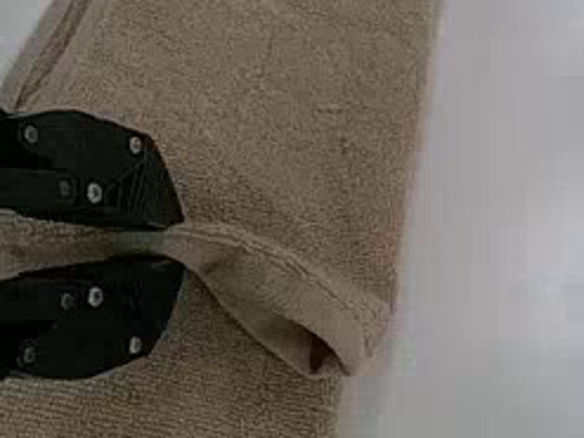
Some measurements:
Please report the distance between the lens and the point at 24,29. No need to be exact.

~25 centimetres

closer to camera: the point at 216,394 or the point at 334,29?

the point at 216,394

Is the point at 358,249 more remote from the camera than the point at 537,13? Return a boolean.

false

what is distance of the point at 315,124 to the camera
No need to be exact.

~27 centimetres

What distance separates the point at 509,408 from the camera? No need to be exact.

~23 centimetres

Length of the straight line joining the point at 334,29 and the point at 537,13? No need to be exact.

~17 centimetres

